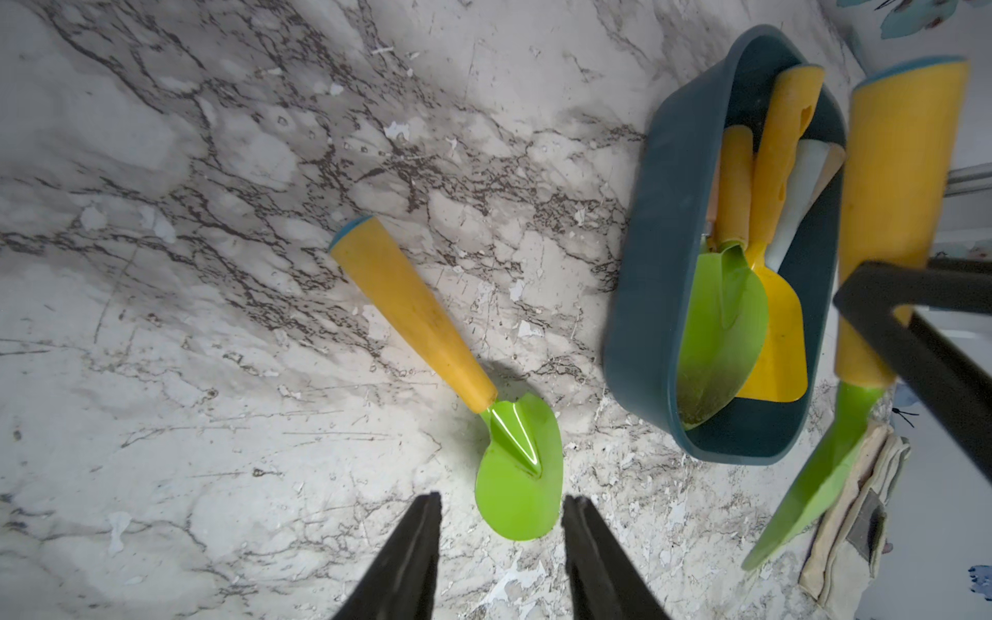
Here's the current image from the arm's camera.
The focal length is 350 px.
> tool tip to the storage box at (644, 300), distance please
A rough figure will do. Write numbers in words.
sixteen centimetres
